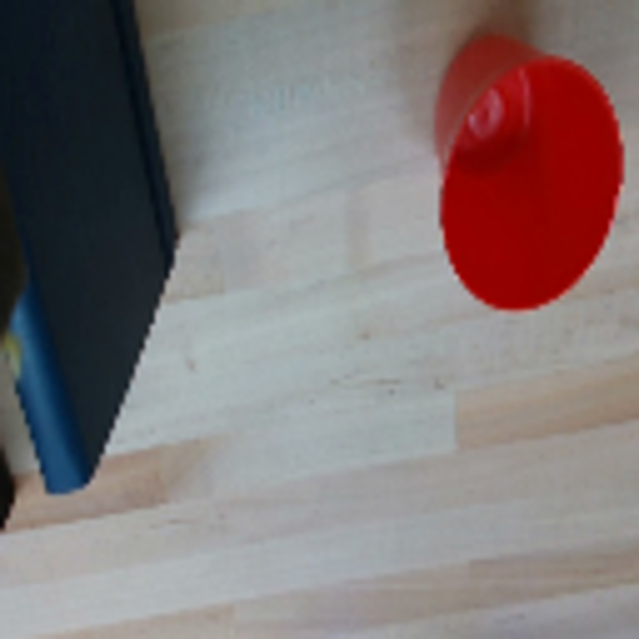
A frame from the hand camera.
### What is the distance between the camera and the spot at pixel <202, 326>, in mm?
roughly 362 mm

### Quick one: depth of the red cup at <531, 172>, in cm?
roughly 31.3 cm

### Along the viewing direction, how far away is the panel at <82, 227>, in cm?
roughly 22.7 cm

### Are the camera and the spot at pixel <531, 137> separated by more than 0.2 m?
yes

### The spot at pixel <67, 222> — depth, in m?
roughly 0.217 m

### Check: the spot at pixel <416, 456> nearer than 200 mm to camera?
no

